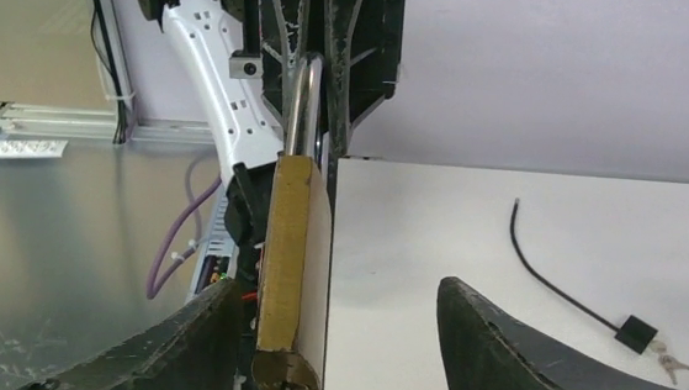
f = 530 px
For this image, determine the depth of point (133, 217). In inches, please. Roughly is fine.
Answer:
27
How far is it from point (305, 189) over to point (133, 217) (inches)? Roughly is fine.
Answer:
24
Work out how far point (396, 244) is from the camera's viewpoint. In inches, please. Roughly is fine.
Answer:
26
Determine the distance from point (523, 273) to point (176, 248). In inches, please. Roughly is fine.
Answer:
17
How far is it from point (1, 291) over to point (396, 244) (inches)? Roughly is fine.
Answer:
18
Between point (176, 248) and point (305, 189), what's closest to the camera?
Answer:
point (305, 189)
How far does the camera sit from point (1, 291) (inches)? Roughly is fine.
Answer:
22
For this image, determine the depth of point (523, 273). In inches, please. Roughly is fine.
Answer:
25
